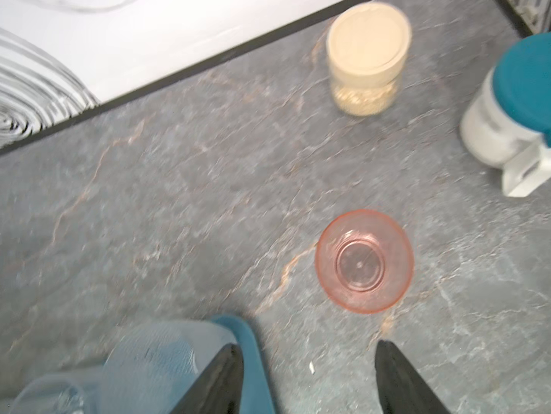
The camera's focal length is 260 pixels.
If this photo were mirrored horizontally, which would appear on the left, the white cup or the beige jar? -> the white cup
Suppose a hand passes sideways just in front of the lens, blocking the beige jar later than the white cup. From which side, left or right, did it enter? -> right
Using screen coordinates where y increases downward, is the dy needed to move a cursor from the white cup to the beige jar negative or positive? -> negative
